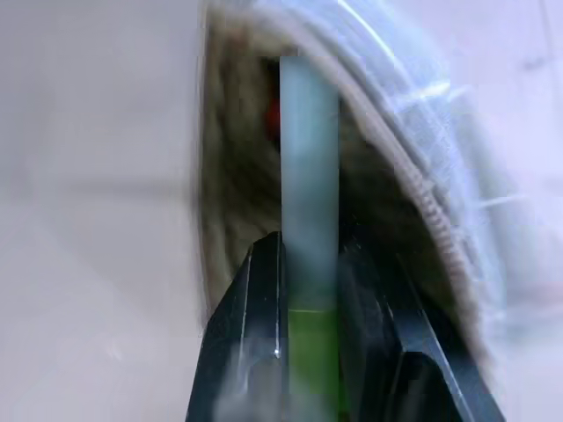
What's the as-the-crow-flies distance from the spot at (237, 121) to the pale green marker seen at (309, 149) in m?
Answer: 0.057 m
What's the as-the-crow-flies distance from the spot at (355, 288) to the spot at (425, 300) in m?
Answer: 0.013 m
What's the as-the-crow-flies distance from the spot at (236, 223) to the spot at (334, 311) in m?
Answer: 0.064 m
What's the as-the-crow-flies distance from the spot at (363, 264) to the spot at (255, 112) in m?
Answer: 0.074 m
How far away from the viewer does the spot at (363, 264) sit in m?
Answer: 0.075 m
Taking 0.036 m as the threshold, is the pale green marker seen at (309, 149) beyond it from the camera? Yes or no?
Answer: yes
Compared with the spot at (355, 288), is the spot at (255, 112) farther from the camera? Yes or no?
Answer: yes
